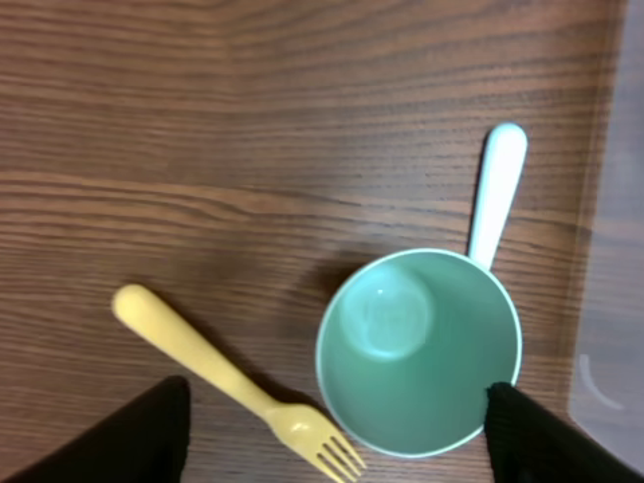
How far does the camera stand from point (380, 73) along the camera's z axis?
9.34 inches

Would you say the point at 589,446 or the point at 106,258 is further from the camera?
the point at 106,258

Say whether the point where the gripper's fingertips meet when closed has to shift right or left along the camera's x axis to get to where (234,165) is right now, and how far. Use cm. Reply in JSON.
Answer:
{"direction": "left", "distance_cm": 5.1}

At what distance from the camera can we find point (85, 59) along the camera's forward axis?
23.7 centimetres

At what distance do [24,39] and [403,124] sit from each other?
0.679 ft

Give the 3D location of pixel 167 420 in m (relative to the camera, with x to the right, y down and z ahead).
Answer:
(-0.030, 0.034, 0.084)

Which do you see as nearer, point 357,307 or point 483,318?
point 483,318

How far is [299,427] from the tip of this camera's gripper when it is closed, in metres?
0.153

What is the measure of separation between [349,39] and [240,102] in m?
0.069

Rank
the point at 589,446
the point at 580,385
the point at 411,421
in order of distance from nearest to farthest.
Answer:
the point at 589,446 < the point at 411,421 < the point at 580,385

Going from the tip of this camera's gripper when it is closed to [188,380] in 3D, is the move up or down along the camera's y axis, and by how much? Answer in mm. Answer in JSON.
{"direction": "down", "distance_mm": 42}

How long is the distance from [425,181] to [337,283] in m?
0.074

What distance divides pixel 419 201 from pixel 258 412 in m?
0.142

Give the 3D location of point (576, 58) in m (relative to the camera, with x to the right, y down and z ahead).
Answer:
(0.143, -0.103, 0.237)

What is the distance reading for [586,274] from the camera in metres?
0.239

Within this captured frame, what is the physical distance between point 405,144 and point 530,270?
0.100 meters

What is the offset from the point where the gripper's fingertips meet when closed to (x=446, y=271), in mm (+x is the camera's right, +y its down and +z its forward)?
(49, -21, 87)

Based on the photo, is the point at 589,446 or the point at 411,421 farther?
the point at 411,421

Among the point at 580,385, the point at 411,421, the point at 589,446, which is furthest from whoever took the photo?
the point at 580,385

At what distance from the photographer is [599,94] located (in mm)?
238

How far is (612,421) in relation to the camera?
19.5 cm

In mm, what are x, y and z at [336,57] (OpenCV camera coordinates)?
(8, -101, 237)

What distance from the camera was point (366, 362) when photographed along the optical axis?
22.5 centimetres

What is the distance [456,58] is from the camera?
0.237 meters

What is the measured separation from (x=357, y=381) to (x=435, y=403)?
0.117 feet

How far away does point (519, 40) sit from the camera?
0.237 m

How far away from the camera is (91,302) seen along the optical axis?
0.786 feet
